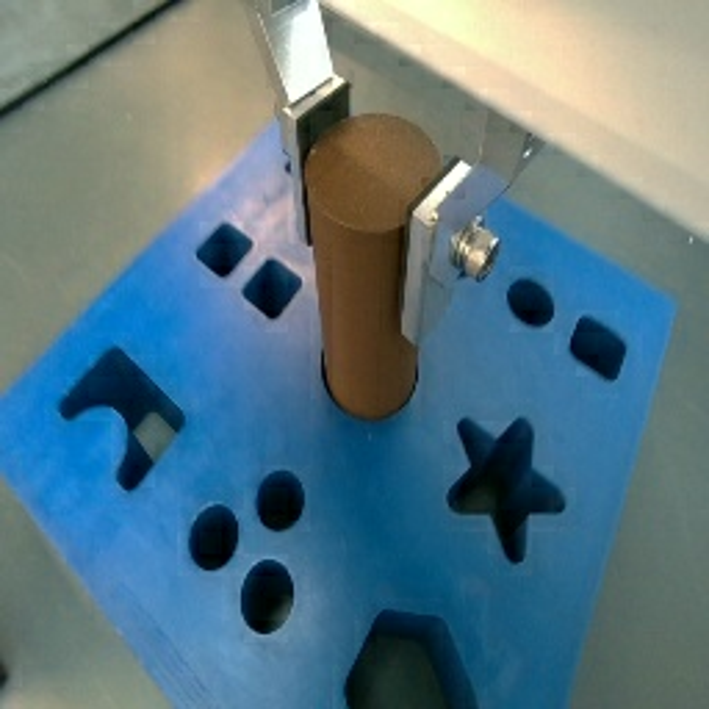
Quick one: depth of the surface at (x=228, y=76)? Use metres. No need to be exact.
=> about 0.35m
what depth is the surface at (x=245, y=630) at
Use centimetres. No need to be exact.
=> about 15cm
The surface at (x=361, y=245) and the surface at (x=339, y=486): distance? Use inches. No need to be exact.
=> about 3in
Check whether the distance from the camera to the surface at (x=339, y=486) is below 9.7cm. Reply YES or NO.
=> NO
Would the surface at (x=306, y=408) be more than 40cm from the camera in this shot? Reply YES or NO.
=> NO
